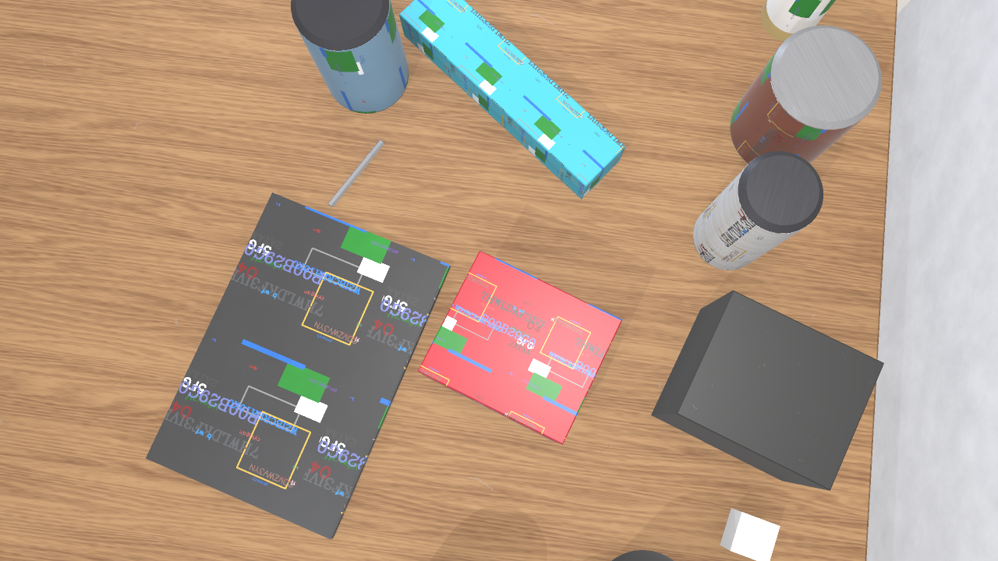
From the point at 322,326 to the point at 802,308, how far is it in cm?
36.6

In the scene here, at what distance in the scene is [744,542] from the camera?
1.901 feet

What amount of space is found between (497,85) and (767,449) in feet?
1.064

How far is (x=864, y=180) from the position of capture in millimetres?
652

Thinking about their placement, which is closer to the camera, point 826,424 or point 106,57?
point 826,424

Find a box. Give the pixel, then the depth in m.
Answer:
[769, 390], 0.533 m

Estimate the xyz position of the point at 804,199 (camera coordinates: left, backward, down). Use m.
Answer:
(-0.188, -0.512, -0.050)

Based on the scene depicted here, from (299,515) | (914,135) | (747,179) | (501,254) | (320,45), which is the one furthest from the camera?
(914,135)

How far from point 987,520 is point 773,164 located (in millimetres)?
765

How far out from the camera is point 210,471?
1.993 feet

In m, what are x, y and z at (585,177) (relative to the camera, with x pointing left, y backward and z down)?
(-0.065, -0.616, -0.077)

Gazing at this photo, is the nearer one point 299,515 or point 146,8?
point 299,515

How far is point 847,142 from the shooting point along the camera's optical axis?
0.658 meters

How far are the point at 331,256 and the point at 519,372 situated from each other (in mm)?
191

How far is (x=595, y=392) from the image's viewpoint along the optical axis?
0.625 metres

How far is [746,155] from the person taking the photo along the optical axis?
64.2 cm

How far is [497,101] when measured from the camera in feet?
2.054

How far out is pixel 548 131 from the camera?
2.040ft
